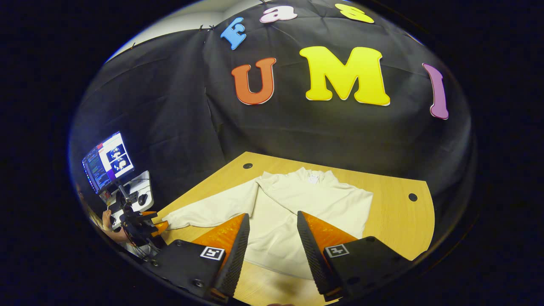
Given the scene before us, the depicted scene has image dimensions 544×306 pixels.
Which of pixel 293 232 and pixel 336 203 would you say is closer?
pixel 293 232

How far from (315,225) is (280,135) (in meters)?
0.636

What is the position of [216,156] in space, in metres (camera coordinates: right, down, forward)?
(-0.445, 0.003, 1.014)

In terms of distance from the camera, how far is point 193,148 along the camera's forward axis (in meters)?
0.907

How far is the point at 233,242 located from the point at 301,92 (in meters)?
0.625

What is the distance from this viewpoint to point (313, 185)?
52.5 cm

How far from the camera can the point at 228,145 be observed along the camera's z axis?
39.34 inches

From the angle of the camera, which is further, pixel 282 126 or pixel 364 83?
pixel 282 126

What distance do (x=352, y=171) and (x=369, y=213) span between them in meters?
0.284

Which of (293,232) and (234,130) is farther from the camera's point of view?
(234,130)

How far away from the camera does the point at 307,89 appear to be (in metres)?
0.516

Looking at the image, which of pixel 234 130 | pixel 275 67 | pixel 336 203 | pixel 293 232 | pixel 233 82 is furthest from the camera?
pixel 234 130

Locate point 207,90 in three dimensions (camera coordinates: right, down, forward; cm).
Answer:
(-47.1, -54.0, 79.8)

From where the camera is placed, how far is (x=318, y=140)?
0.615 meters

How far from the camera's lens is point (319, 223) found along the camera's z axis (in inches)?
4.40

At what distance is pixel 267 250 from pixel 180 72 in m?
1.117

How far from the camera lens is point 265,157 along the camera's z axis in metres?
0.808

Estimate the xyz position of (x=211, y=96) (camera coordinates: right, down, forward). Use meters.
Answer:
(-0.437, -0.480, 0.816)

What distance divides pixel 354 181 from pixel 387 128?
11.61 inches

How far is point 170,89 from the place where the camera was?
2.104 ft

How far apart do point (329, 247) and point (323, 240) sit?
0.64 inches

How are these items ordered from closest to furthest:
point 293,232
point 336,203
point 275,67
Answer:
point 293,232, point 336,203, point 275,67

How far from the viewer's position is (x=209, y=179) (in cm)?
66.2
